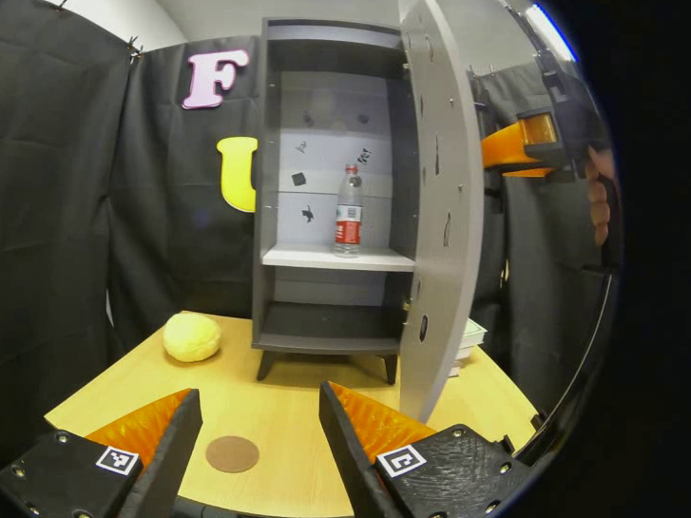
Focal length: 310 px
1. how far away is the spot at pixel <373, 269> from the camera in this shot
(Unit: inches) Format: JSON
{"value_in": 24.4}
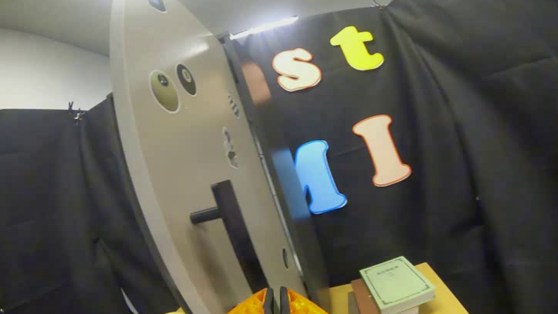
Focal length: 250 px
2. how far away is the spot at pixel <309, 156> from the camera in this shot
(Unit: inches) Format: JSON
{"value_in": 35.1}
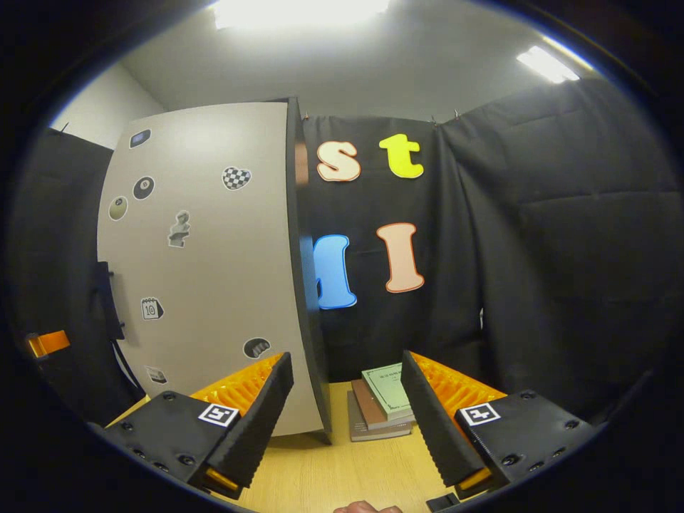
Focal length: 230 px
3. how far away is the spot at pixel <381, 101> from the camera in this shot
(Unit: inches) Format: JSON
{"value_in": 40.0}
